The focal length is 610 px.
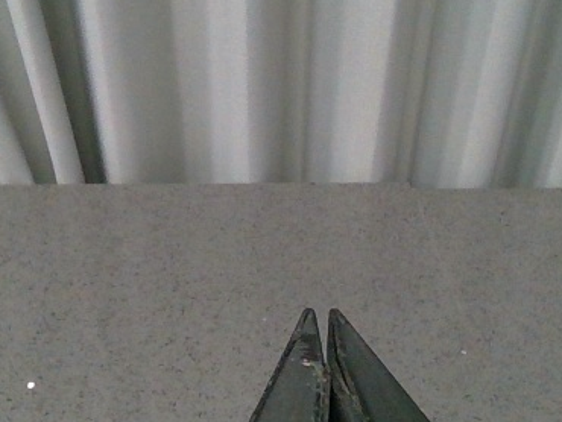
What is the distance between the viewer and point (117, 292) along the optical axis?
1.660 feet

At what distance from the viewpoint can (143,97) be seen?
62.1cm

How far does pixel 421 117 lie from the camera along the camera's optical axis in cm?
67.2

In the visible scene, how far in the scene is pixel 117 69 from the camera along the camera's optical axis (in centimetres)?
58.5

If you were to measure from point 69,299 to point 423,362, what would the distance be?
0.285m

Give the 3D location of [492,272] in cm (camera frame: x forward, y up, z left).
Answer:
(53.8, -5.3, -18.5)

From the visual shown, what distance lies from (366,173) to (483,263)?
168 millimetres

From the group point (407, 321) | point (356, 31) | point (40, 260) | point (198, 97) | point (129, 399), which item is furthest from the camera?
point (198, 97)

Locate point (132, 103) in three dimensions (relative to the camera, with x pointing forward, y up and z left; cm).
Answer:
(61.5, 11.1, 15.3)

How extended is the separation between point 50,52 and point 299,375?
573mm

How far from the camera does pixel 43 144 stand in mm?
642

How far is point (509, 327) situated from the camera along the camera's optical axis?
0.484 meters

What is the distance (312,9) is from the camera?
0.603m

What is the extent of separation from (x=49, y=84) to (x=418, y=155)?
16.03 inches

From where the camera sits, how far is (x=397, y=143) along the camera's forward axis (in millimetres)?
668

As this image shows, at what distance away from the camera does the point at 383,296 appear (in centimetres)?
50.8

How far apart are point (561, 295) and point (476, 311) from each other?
0.264ft

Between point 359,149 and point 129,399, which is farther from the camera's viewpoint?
point 359,149

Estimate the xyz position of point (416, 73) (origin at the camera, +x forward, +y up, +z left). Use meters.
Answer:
(0.637, 0.145, -0.142)

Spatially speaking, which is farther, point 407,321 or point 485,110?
point 485,110

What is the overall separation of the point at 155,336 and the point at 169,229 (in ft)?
0.450

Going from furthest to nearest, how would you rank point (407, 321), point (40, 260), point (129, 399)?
point (40, 260) → point (407, 321) → point (129, 399)

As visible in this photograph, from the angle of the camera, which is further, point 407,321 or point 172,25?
point 172,25
